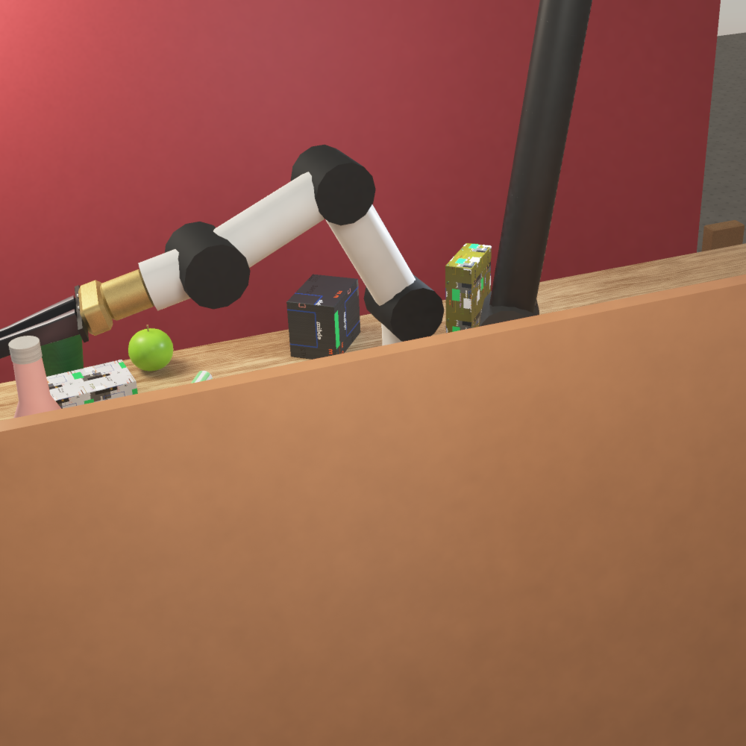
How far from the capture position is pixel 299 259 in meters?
2.254

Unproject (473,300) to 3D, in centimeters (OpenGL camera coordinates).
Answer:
(13.9, 10.1, -165.9)

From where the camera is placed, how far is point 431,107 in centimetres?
221.3

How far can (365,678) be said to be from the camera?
4.332 feet

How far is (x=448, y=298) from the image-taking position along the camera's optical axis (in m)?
1.664

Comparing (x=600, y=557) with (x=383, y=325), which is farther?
(x=383, y=325)

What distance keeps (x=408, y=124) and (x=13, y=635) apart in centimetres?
134.9

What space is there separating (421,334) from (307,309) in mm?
285

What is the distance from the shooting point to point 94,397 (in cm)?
159.8

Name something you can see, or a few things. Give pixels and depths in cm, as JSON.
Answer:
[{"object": "box", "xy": [324, 316], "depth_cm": 175.9}]

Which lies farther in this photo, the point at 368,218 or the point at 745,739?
the point at 745,739

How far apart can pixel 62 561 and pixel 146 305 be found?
33.7 centimetres

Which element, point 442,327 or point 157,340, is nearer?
point 157,340

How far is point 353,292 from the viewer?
71.63 inches

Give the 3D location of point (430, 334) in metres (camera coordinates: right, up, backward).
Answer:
(0.073, 0.049, -1.536)

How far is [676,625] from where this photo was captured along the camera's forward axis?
1460mm

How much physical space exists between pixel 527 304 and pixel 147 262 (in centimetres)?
44.8

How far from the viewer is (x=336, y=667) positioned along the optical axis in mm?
1298
